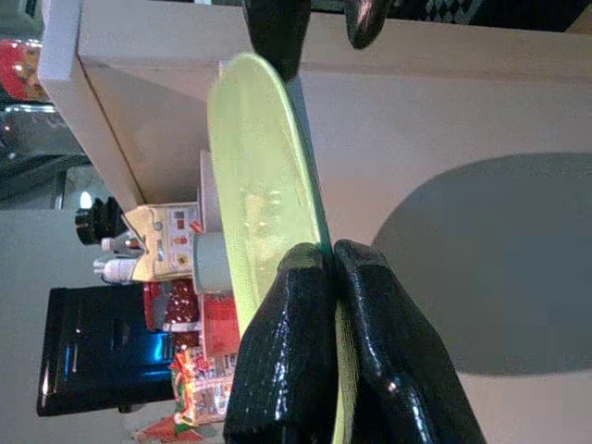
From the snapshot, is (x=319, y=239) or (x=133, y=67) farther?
(x=133, y=67)

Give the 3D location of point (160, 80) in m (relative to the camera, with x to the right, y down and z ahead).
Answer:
(-0.190, -0.192, 0.509)

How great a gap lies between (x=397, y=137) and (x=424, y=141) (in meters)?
0.040

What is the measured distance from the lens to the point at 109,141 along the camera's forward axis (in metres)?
0.582

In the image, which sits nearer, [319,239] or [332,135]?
[319,239]

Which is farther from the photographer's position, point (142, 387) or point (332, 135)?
point (142, 387)

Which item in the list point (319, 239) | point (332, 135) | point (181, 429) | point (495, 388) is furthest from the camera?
point (181, 429)

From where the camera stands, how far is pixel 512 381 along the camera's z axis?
418 millimetres

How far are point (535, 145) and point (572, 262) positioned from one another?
181 millimetres

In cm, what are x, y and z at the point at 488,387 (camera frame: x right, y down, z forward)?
(20.8, 18.2, 41.0)

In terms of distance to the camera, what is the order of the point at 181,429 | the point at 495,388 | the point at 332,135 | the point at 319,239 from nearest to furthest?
the point at 319,239, the point at 495,388, the point at 332,135, the point at 181,429

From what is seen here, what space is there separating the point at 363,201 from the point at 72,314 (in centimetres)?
80.8

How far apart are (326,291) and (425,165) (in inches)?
18.38

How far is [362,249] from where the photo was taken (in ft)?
0.300

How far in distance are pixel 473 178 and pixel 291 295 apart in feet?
1.663

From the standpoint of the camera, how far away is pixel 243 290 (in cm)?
26.4

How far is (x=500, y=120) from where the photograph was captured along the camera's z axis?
1.855 feet

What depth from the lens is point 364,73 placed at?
1.777 ft

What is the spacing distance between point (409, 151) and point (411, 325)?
1.551ft

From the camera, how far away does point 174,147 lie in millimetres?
662

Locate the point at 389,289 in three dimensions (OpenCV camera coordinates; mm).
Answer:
(17, 13, 72)

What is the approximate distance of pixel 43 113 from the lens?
0.714 meters

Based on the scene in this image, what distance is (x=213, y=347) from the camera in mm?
692
